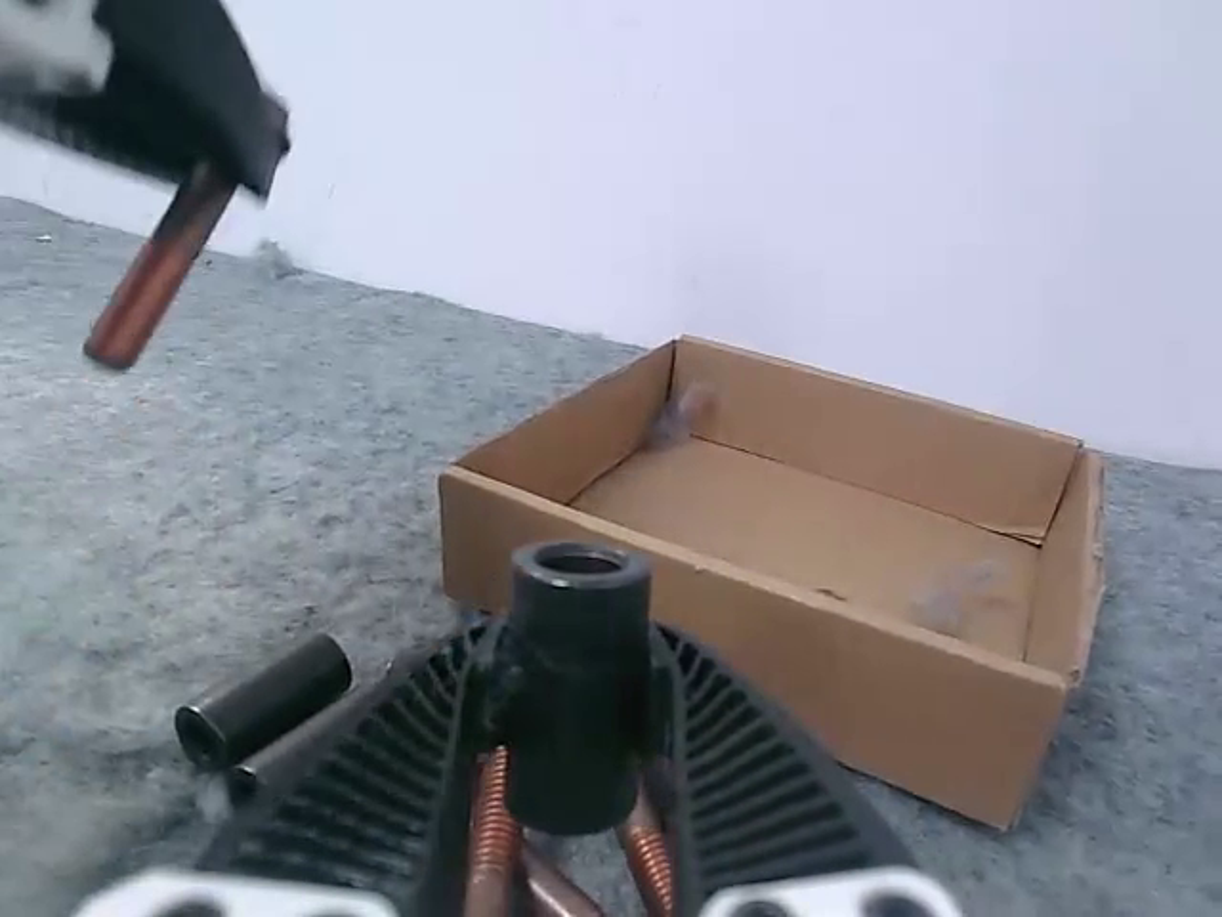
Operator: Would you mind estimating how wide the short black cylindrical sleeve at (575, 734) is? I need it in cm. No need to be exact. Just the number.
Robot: 2
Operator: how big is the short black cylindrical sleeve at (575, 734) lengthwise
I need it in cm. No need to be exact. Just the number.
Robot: 4
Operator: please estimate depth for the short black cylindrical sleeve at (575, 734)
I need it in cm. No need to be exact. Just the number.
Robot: 11
